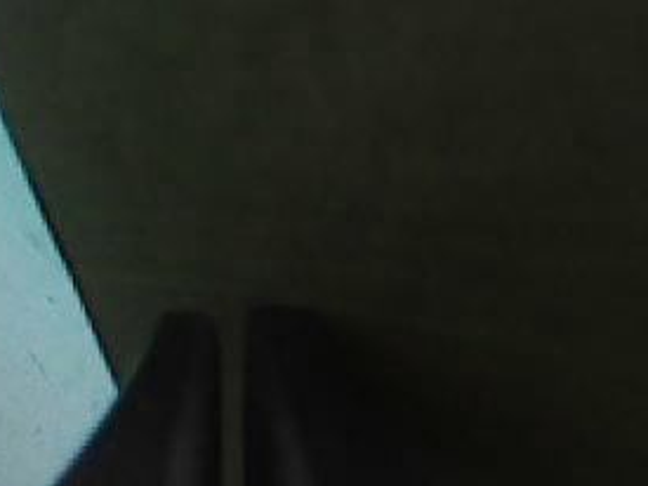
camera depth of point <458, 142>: 9.4 cm
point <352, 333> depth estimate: 11.2 cm
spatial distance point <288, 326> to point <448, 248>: 2.0 cm
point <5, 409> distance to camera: 49.7 cm
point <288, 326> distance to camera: 11.2 cm
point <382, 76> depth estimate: 9.5 cm
